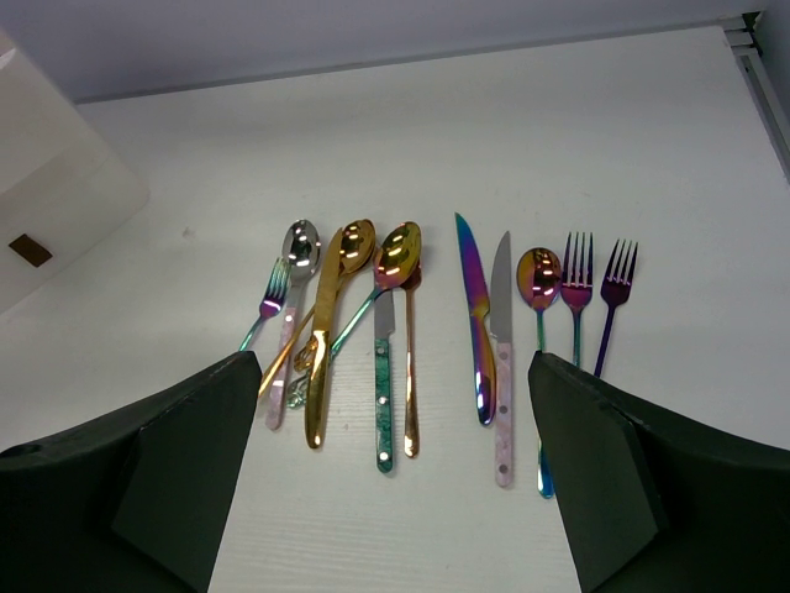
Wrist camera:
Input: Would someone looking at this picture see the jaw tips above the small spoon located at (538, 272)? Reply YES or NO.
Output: NO
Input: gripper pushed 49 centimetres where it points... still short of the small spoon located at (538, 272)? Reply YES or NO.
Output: NO
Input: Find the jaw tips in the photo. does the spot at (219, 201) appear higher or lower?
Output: higher
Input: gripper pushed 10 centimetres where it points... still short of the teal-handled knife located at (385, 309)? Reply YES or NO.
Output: YES
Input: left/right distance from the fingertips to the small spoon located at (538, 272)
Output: 5 inches right
